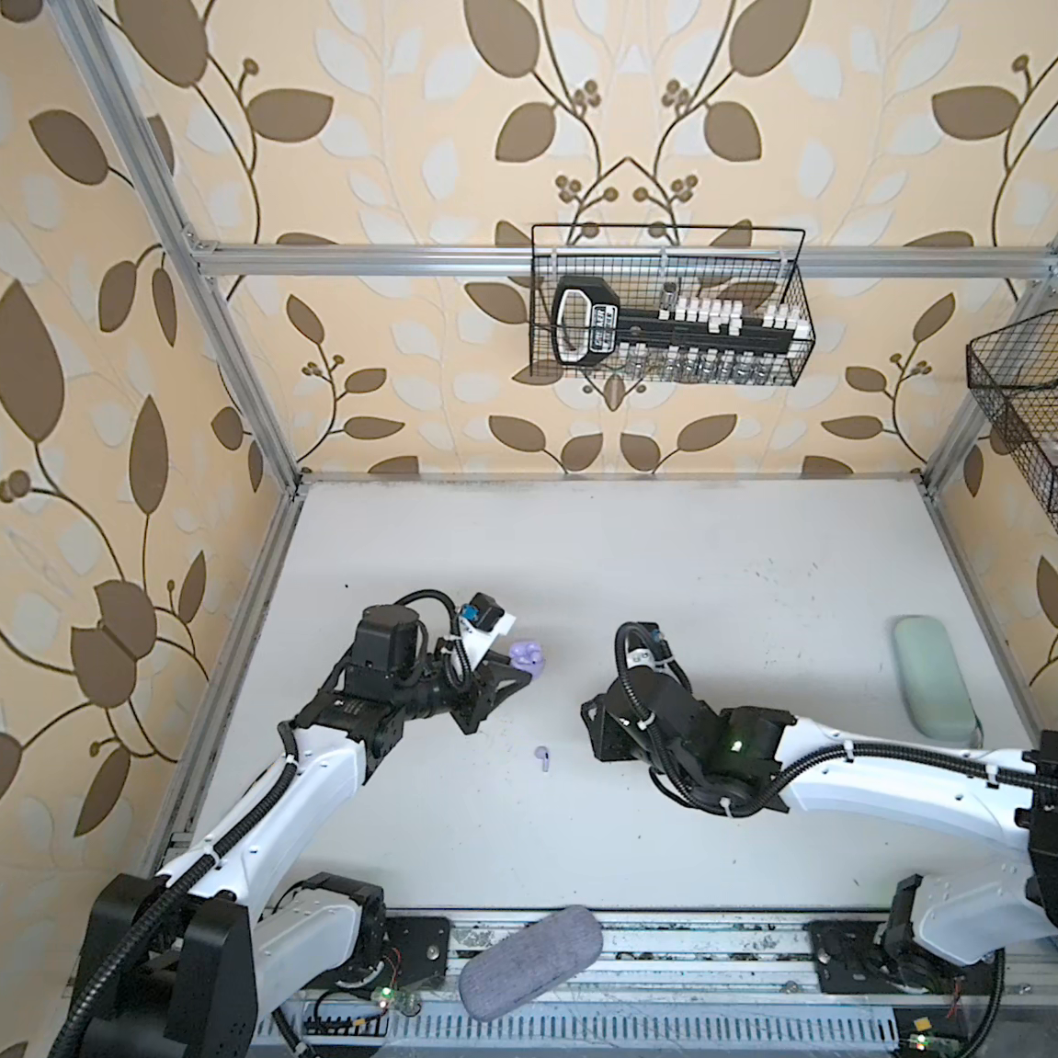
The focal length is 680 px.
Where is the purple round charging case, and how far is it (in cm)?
(527, 654), 82.0 cm
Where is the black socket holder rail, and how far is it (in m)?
(716, 340), 0.840 m
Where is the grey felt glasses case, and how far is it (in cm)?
(562, 946), 72.9 cm
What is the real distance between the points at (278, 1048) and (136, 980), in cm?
35.7
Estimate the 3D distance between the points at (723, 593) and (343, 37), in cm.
86.7
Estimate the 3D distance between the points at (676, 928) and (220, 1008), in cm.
52.8
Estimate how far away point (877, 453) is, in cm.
121.7
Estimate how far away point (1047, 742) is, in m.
0.460
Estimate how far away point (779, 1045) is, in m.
0.703
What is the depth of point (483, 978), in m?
0.706
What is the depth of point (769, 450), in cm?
121.7
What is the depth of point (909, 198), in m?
0.879
